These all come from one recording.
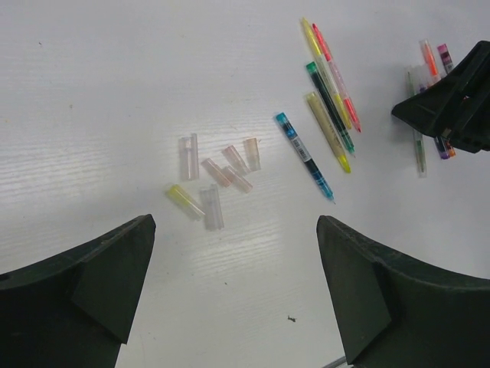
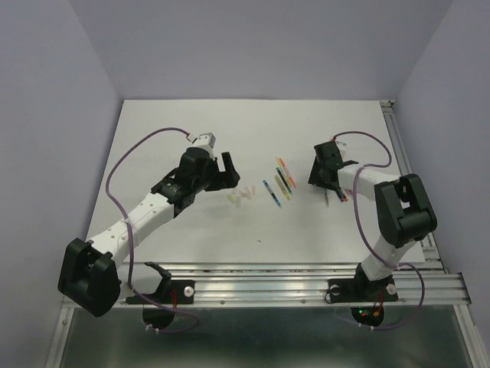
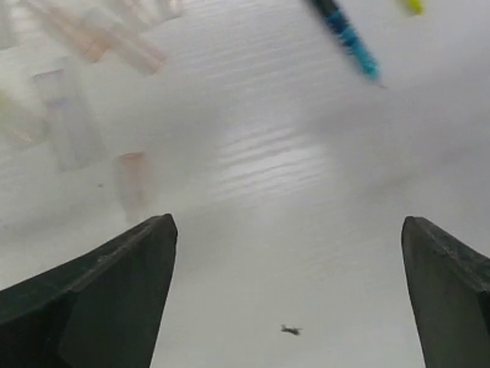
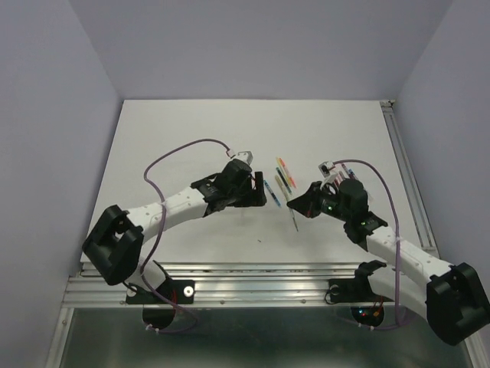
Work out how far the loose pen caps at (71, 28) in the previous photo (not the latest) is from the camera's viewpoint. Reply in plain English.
Maybe 7.7 inches.
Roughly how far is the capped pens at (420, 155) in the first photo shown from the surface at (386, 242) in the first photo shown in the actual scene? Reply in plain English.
Roughly 5.2 inches.
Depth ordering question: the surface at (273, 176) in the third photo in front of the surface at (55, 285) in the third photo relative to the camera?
No
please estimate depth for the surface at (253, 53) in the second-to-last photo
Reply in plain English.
8.6 inches, roughly.
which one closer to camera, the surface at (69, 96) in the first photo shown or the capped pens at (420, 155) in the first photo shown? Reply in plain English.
The surface at (69, 96) in the first photo shown, it seems.
